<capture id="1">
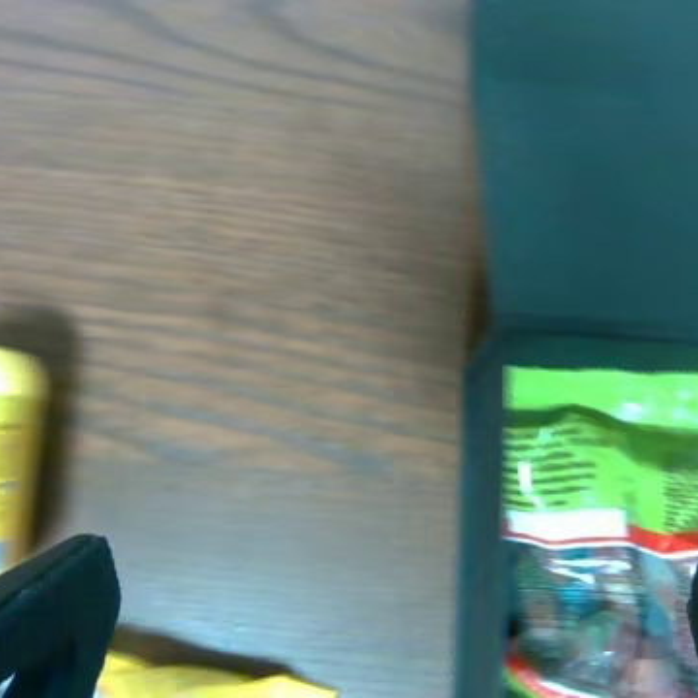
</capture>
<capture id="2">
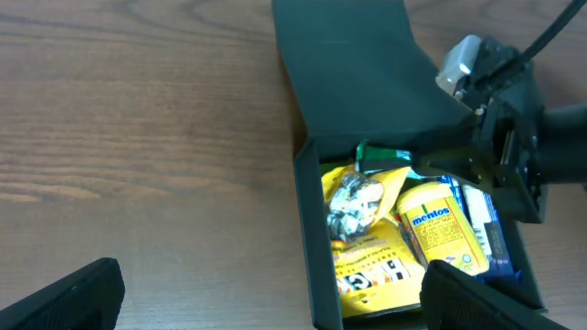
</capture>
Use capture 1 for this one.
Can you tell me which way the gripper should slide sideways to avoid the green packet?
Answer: Left
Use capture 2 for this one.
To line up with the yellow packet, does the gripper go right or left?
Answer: Right
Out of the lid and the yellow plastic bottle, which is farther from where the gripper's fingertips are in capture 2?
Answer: The lid
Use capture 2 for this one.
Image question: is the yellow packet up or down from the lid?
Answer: Down
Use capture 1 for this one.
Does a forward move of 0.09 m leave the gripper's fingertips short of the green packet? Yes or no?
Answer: Yes
